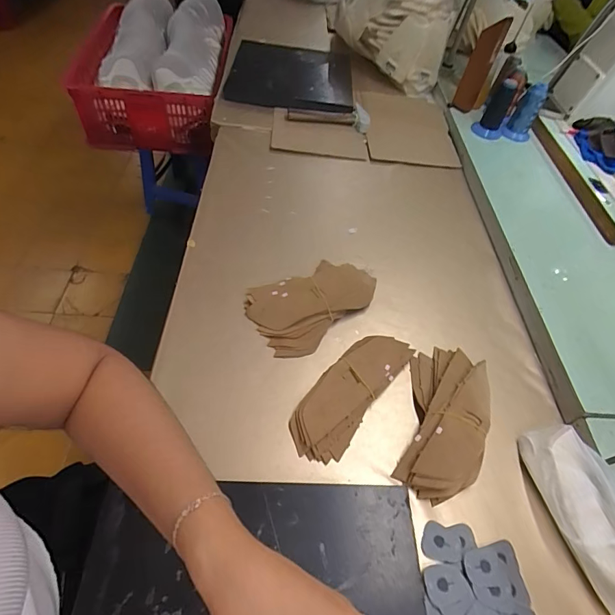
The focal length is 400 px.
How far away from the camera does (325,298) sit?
1.833 ft

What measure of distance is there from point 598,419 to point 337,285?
0.368 m

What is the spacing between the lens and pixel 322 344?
21.13 inches

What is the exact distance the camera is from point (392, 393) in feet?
1.673

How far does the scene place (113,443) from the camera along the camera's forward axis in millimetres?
285

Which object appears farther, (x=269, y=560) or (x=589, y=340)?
(x=589, y=340)

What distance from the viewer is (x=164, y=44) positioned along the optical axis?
1361 millimetres

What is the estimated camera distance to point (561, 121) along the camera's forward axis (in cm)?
92.0

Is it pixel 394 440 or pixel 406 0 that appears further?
pixel 406 0

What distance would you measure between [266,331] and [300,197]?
30.9cm

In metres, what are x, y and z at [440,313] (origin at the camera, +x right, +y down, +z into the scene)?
(0.202, 0.009, 0.601)

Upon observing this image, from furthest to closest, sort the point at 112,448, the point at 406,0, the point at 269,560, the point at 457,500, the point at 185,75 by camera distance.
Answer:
the point at 185,75 → the point at 406,0 → the point at 457,500 → the point at 112,448 → the point at 269,560

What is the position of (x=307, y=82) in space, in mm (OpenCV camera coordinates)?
(-1, -512, 902)

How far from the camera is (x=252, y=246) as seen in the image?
64.8 cm

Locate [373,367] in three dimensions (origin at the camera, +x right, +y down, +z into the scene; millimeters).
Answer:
(84, 76, 506)

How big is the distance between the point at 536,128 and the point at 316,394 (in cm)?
84.7

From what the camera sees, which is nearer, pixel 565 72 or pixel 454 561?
pixel 454 561

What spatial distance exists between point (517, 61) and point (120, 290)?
4.568ft

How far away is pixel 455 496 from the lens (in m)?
0.442

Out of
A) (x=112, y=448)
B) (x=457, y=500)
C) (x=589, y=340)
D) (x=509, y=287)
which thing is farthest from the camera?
(x=509, y=287)

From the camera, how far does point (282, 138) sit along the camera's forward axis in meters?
0.833

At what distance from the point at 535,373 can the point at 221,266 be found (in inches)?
19.08

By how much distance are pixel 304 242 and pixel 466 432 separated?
371mm
